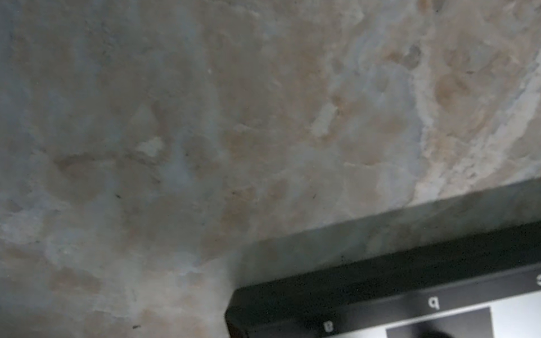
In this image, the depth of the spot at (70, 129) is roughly 129 millimetres.
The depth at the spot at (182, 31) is 121 millimetres.
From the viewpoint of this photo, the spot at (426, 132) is 113 millimetres away.
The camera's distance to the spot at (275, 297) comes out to 112 millimetres.
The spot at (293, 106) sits 118 millimetres from the camera.
